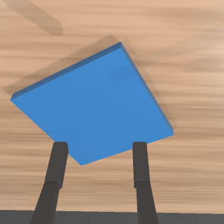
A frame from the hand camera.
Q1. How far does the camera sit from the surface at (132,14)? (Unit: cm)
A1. About 14.4 cm from the camera.

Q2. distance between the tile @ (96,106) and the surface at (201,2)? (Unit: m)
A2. 0.088 m or so.

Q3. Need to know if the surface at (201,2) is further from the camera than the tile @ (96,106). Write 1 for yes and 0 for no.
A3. 0

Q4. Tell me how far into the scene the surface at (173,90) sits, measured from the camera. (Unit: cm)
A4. It's about 17.8 cm away.

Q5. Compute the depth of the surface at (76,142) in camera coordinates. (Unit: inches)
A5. That's 8.1 in.

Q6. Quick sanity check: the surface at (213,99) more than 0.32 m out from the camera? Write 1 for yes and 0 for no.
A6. 0

